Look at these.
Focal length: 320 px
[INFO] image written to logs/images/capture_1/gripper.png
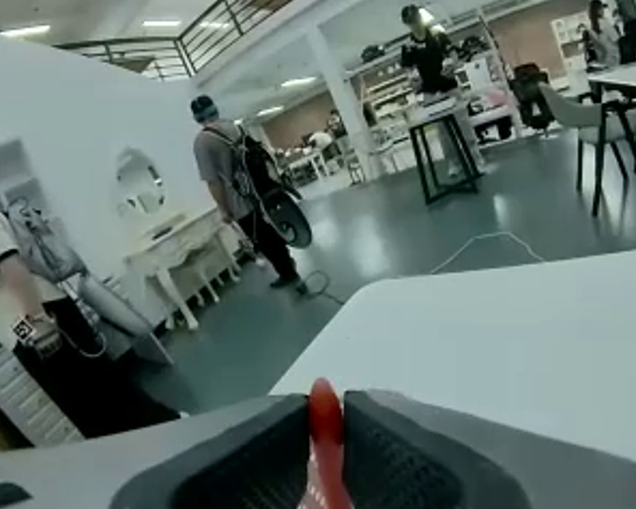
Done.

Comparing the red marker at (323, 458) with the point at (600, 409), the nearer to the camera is the red marker at (323, 458).
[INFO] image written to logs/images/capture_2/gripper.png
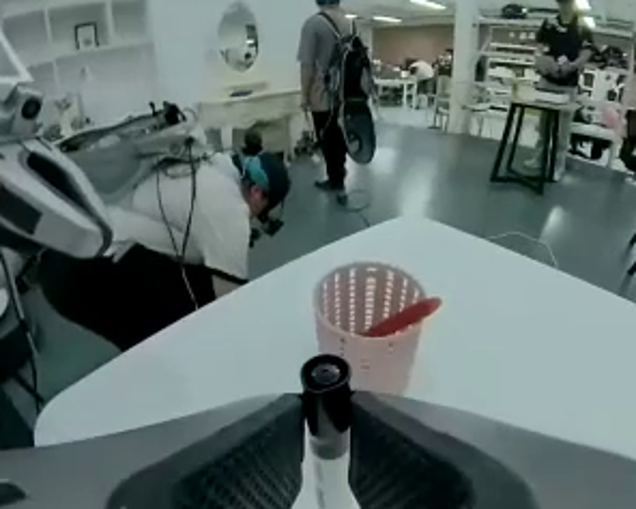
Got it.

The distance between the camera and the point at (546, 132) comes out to 2295 mm.
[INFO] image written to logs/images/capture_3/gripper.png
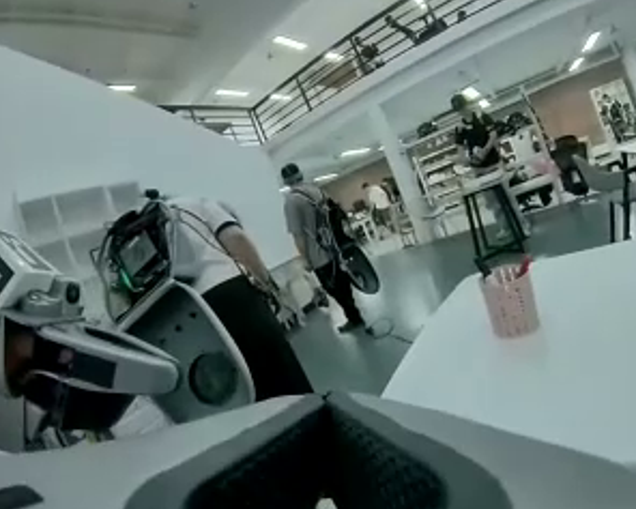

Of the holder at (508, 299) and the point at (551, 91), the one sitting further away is the point at (551, 91).
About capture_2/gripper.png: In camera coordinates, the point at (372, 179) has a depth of 2796 mm.
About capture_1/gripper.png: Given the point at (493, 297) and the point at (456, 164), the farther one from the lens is the point at (456, 164).
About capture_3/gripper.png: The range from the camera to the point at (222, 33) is 5440 mm.
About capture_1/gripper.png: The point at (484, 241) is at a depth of 1906 mm.
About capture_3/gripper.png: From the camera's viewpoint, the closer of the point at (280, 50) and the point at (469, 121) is the point at (469, 121).
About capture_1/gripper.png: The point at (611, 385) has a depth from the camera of 193 mm.
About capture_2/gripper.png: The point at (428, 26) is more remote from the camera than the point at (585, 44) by 2014 mm.
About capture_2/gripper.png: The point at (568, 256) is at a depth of 1675 mm.
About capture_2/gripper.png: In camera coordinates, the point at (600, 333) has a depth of 307 mm.
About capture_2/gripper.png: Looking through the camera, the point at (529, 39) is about 3180 mm away.
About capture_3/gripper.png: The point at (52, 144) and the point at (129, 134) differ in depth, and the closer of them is the point at (52, 144).
